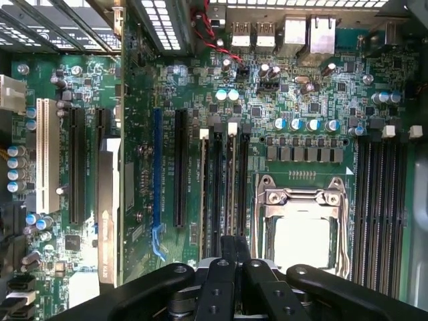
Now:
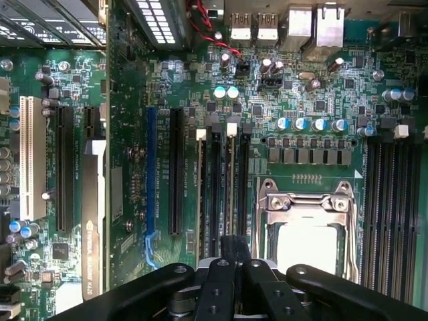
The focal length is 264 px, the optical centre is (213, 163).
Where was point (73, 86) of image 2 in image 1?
[85, 89]
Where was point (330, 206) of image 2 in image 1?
[324, 201]
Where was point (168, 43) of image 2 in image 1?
[173, 49]
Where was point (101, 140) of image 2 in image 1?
[116, 138]
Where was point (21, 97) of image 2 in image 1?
[38, 99]
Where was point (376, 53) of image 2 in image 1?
[366, 58]
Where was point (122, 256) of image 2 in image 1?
[133, 244]
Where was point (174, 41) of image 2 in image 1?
[179, 48]
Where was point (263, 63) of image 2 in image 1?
[262, 68]
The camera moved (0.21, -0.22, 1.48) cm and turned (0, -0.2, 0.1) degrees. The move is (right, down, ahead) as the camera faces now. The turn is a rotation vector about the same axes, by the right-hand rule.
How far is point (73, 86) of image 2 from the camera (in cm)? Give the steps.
In image 1: (85, 89)
Lens distortion: small
With the camera's turn undone = (85, 89) rotated by (0, 0.2, -0.1) degrees = (86, 89)
Parallax in x = 86 − 73 = 13 px
Pixels from centre = 86 − 213 = -127 px
Depth = (focal length × move right − pixels from centre × move ahead) ÷ parallax = (264 × 0.21 − (-127) × 1.48) ÷ 13 = (55.44 − (-187.96)) ÷ 13 = 243.4 ÷ 13 = 18.7 cm
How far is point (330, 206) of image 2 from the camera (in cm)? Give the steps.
In image 1: (324, 201)
Lens distortion: small
With the camera's turn undone = (324, 201) rotated by (0, 0.2, -0.1) degrees = (325, 201)
Parallax in x = 325 − 330 = -5 px, too small to triangulate
Estimated depth ≈ 19.0 cm
